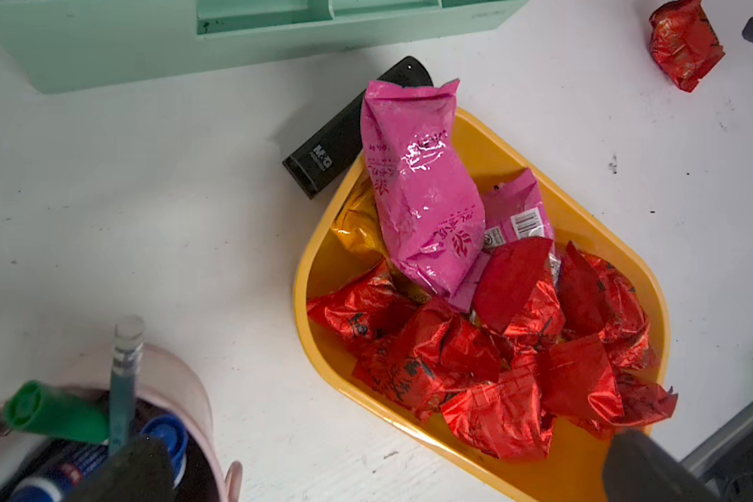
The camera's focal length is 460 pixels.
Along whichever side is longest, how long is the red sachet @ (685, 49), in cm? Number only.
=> 7.6
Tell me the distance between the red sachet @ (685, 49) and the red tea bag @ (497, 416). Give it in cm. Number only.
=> 38.0
